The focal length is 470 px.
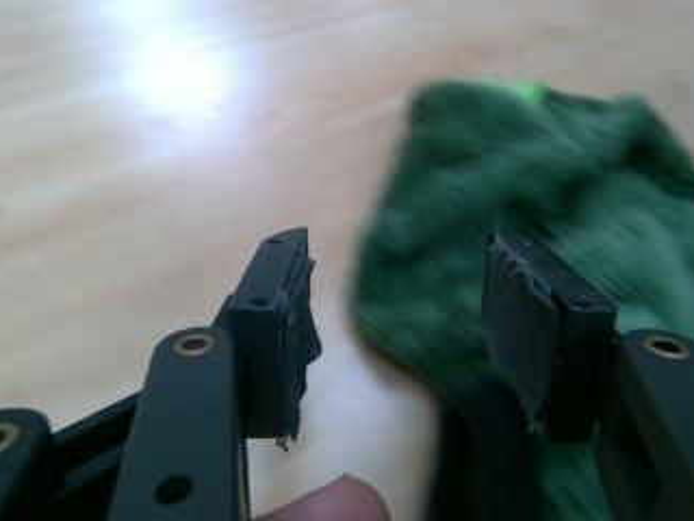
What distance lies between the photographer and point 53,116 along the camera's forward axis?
0.564ft

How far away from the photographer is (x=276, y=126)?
18.1 cm

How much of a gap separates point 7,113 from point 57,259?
2.75 inches

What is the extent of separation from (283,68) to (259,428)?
0.163 m

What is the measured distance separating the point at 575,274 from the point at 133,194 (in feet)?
0.447

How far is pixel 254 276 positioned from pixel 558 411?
0.057 metres

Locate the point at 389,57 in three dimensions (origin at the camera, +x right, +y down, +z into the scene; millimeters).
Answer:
(19, -92, 212)

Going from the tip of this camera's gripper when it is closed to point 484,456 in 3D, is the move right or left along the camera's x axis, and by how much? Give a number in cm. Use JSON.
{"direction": "right", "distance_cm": 1.9}

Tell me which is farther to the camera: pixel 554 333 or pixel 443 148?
pixel 443 148

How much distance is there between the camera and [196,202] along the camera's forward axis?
0.158m

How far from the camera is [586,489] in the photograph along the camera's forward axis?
9.6 cm

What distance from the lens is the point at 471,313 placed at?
0.413 ft

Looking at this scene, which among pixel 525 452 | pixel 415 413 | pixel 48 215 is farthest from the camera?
pixel 48 215

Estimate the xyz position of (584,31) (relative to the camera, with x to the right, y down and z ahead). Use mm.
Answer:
(124, -119, 242)

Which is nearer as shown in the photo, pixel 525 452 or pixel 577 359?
pixel 577 359

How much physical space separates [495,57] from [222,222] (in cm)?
15.3

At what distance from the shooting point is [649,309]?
0.129m

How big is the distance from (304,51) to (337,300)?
12.5 cm

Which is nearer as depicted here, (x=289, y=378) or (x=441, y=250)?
(x=289, y=378)

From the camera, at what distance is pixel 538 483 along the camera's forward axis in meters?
0.097

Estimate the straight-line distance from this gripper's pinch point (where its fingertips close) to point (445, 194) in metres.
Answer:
0.046

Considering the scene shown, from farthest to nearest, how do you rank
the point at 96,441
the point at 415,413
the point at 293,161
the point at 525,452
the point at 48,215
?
the point at 293,161
the point at 48,215
the point at 415,413
the point at 525,452
the point at 96,441

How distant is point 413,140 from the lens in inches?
6.62

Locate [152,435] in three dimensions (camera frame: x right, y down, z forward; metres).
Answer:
(-0.023, 0.020, 0.055)

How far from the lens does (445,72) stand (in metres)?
0.210

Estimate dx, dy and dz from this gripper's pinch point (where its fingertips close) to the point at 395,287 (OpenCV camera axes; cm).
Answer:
(0.3, 0.0, 2.2)

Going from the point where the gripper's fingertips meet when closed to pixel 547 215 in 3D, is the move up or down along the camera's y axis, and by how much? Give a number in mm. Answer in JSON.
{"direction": "up", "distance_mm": 22}
